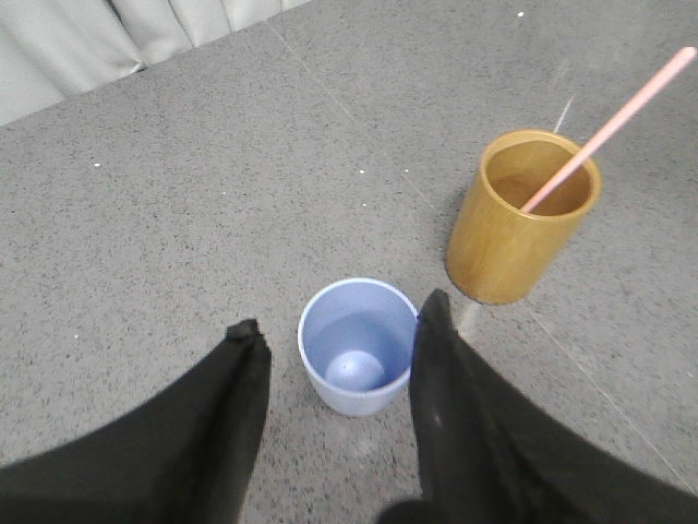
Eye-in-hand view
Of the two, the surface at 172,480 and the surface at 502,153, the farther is the surface at 502,153.
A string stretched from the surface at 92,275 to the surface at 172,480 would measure 453 millimeters.
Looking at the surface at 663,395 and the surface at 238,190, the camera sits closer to the surface at 663,395.
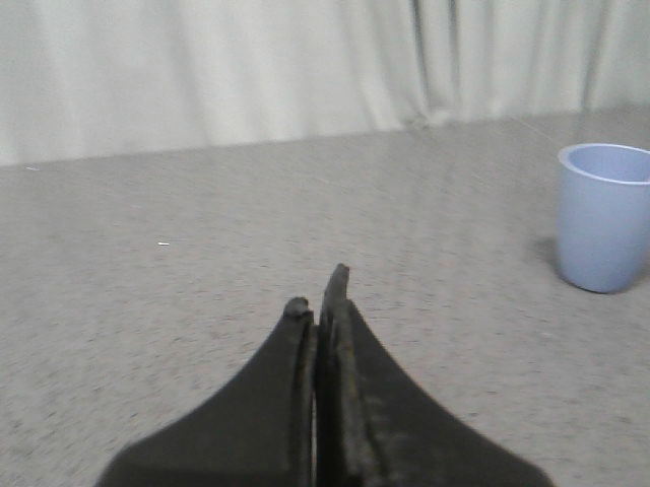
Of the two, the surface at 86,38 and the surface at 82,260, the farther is the surface at 86,38.
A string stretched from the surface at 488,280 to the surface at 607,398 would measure 135 millimeters.
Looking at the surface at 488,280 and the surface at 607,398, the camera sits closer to the surface at 607,398.
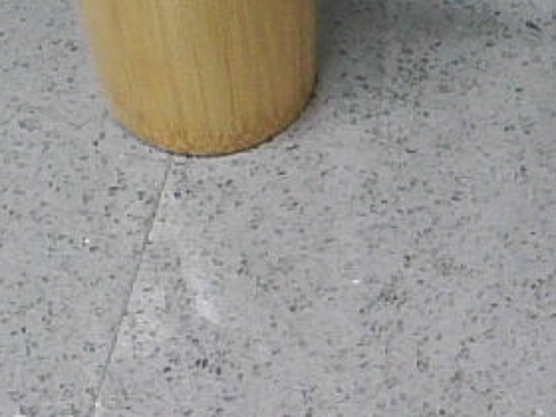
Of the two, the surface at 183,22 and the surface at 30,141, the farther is the surface at 30,141.
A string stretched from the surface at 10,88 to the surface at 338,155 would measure 126 millimeters.
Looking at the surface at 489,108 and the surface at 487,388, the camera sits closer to the surface at 487,388.
